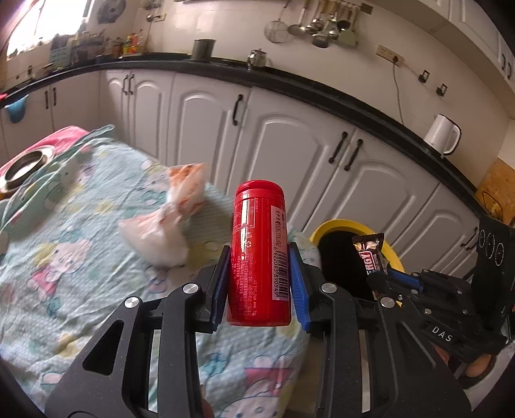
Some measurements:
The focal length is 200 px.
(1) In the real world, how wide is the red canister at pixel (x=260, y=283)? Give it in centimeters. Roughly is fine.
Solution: roughly 3 centimeters
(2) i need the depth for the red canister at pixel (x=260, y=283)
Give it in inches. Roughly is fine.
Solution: roughly 4 inches
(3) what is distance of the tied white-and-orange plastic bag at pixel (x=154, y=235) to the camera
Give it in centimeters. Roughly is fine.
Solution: roughly 18 centimeters
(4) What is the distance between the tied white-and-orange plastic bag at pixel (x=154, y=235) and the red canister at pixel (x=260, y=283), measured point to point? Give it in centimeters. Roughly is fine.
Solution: roughly 13 centimeters
